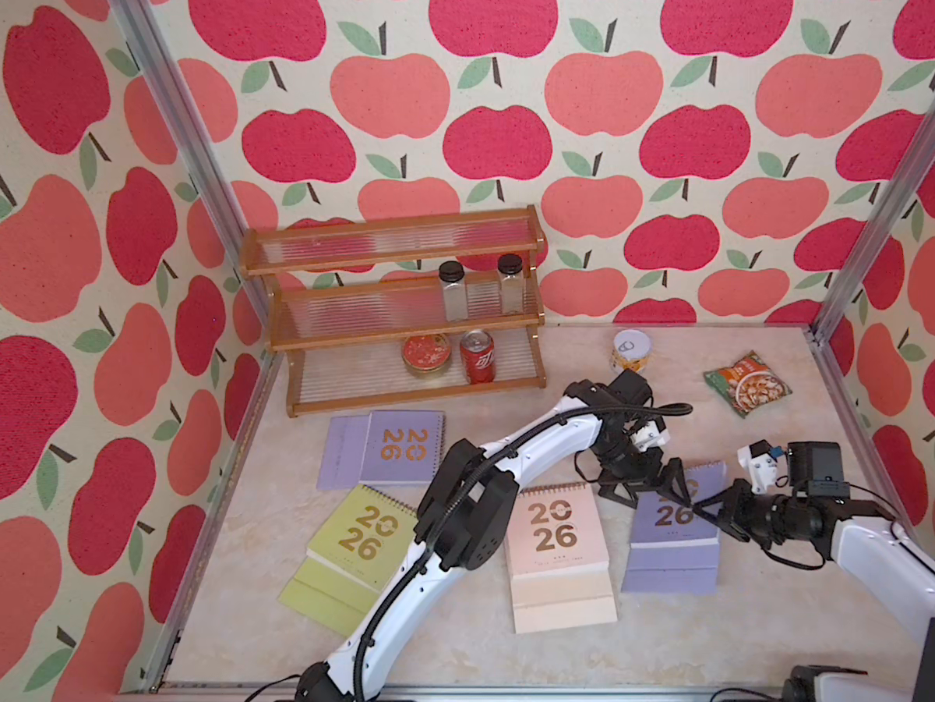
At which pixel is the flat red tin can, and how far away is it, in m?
(424, 355), 1.116 m
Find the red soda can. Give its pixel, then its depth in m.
(479, 348), 1.040 m
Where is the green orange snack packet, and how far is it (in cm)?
(754, 385), 109.4 cm
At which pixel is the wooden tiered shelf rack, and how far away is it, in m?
(389, 308), 1.179 m
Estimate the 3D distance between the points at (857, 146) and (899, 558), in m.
0.739
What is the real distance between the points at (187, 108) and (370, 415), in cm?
57.3
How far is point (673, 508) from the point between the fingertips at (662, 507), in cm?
2.8
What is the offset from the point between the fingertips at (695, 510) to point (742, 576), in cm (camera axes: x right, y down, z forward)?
7.9, 10.7, 1.5
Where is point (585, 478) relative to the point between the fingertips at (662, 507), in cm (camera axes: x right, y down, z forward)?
-13.3, -6.0, -7.8
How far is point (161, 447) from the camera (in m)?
0.868
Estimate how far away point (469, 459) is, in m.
0.643
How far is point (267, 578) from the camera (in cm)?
89.2
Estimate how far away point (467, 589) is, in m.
0.878
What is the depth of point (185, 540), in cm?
94.5
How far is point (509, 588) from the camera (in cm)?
85.3
